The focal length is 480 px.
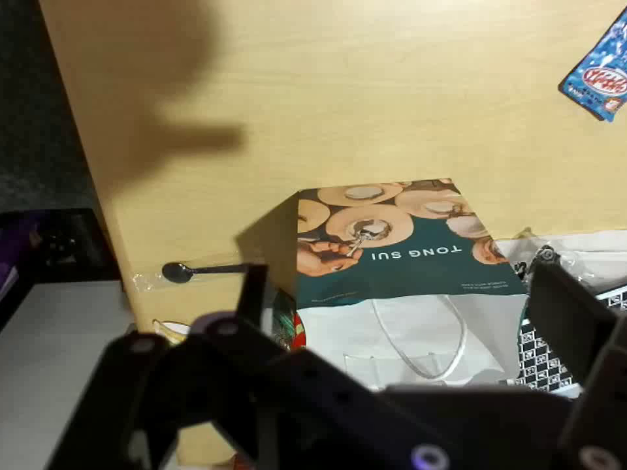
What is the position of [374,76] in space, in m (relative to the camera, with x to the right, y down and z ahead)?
(0.075, -0.195, 0.586)

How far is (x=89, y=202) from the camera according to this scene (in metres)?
0.925

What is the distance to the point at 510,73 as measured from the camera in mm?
587

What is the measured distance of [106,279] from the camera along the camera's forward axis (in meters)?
1.429

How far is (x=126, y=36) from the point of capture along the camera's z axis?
558mm

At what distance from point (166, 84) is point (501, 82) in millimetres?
413

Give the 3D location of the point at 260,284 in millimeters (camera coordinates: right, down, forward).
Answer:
(-16, 15, 140)

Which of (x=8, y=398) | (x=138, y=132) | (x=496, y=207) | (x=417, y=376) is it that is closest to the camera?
(x=417, y=376)

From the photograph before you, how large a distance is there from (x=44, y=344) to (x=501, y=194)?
1166 millimetres

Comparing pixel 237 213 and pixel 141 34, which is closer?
pixel 141 34

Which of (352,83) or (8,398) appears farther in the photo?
(8,398)

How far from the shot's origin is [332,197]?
63.7 centimetres

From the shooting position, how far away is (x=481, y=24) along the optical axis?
0.559 m

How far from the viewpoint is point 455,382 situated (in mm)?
494

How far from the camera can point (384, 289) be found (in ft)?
1.489

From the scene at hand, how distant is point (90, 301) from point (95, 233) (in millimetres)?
195

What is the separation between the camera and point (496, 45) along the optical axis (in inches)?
22.47

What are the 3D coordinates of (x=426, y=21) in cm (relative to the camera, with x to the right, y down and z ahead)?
(13.2, -24.9, 55.7)

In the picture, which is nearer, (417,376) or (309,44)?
(417,376)

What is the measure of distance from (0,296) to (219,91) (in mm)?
1024

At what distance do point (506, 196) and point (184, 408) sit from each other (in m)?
0.641

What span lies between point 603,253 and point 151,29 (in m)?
0.704

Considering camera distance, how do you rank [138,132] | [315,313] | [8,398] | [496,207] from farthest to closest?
1. [8,398]
2. [496,207]
3. [138,132]
4. [315,313]
